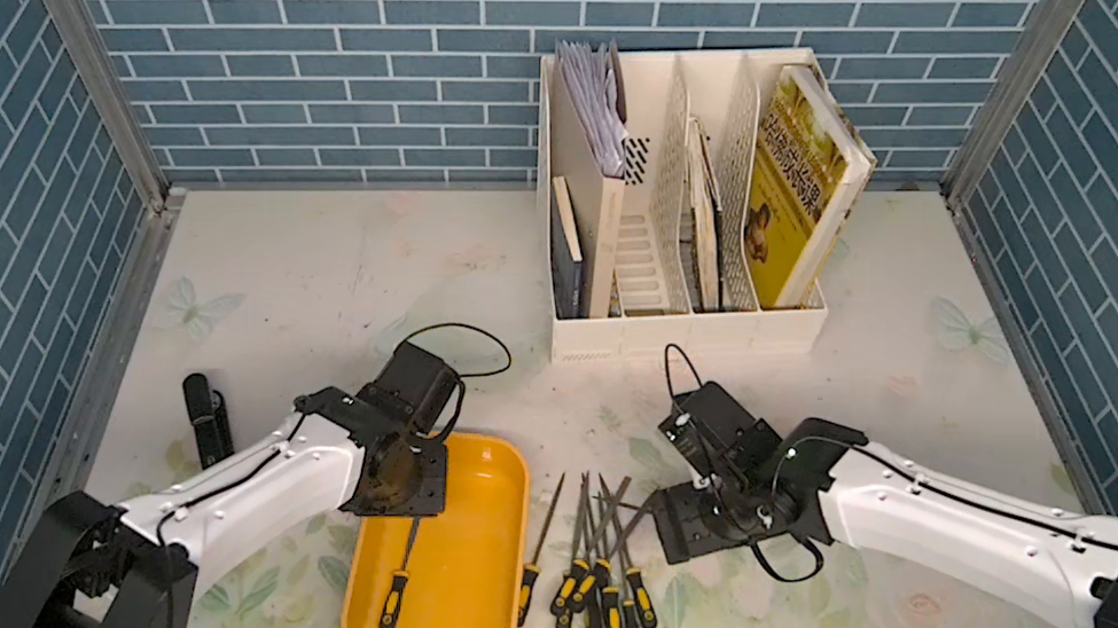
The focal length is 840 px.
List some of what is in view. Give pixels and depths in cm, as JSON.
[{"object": "file tool in pile five", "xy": [631, 626], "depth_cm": 83.7}, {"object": "yellow book in rack", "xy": [812, 170], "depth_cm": 94.1}, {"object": "white file organizer rack", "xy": [692, 212], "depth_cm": 93.4}, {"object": "black book in rack", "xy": [571, 277], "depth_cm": 93.3}]
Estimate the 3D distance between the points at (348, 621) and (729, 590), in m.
0.386
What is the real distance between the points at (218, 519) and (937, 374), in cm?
89.6
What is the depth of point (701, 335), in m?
1.020
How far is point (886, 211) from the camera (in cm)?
122.0
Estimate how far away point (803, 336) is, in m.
1.033
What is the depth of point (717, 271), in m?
1.006
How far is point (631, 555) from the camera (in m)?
0.892
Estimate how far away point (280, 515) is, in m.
0.550
